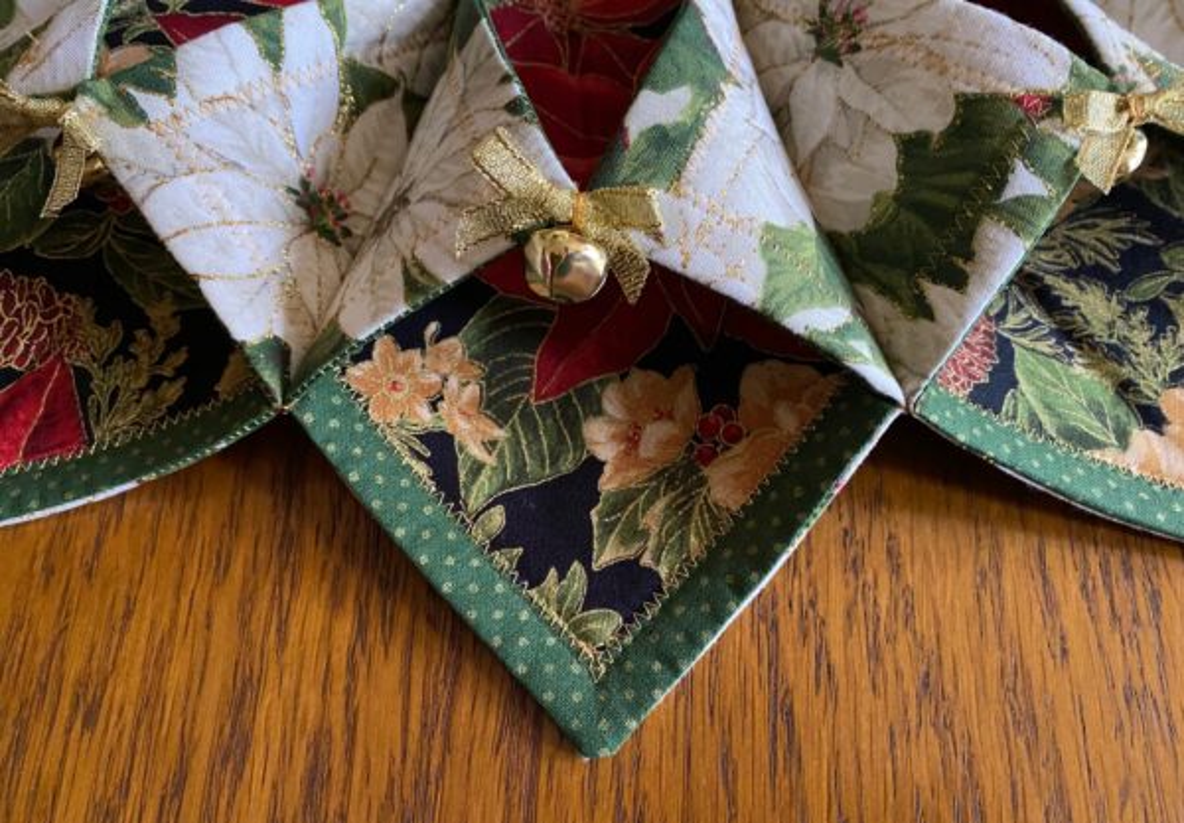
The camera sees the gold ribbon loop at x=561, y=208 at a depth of 10.4 inches.
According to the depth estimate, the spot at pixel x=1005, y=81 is 11.0 inches from the camera.
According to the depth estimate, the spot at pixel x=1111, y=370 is 11.8 inches from the camera.
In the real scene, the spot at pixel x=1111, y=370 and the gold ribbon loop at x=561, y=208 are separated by 4.2 inches, point to point.
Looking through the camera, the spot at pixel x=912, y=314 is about 11.1 inches away.
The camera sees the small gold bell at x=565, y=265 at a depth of 10.4 inches.
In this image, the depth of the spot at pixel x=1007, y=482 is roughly 11.7 inches.
